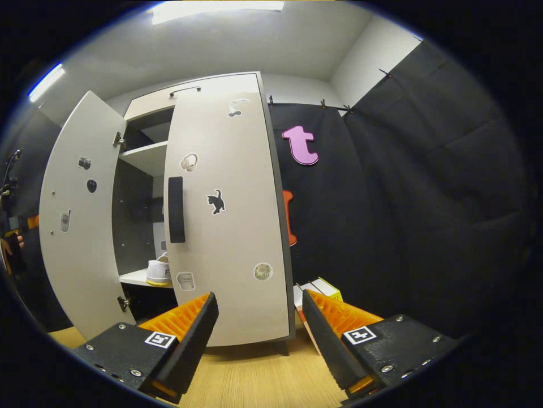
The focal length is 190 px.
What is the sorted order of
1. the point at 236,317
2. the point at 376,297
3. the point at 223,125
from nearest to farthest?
the point at 236,317, the point at 223,125, the point at 376,297

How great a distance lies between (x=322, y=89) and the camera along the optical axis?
166.5 cm

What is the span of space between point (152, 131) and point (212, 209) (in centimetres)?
55.2

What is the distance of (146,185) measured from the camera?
0.63 m

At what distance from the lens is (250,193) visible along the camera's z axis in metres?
0.42

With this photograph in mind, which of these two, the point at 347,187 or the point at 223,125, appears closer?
the point at 223,125

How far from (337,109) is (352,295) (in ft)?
4.61

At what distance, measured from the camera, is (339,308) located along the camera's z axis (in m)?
0.10

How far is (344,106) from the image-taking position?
1.12 metres

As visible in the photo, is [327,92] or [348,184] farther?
[327,92]

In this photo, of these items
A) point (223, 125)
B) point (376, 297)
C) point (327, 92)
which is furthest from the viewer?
point (327, 92)

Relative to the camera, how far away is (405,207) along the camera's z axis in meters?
0.73

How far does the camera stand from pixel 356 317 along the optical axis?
0.286ft

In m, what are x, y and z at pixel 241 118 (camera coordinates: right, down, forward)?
(-0.083, -0.286, 0.471)

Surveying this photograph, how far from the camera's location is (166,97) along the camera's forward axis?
48.4 cm

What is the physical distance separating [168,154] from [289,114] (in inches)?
35.71

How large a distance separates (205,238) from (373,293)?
1011 millimetres

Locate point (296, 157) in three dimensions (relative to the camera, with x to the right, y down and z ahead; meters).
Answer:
(0.139, -0.287, 0.962)

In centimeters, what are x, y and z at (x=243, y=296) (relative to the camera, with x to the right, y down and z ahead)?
(-6.2, 24.6, 37.2)

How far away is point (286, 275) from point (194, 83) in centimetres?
81.2

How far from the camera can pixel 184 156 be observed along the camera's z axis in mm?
421

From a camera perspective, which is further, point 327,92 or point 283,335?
point 327,92

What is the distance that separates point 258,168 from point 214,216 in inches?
6.64
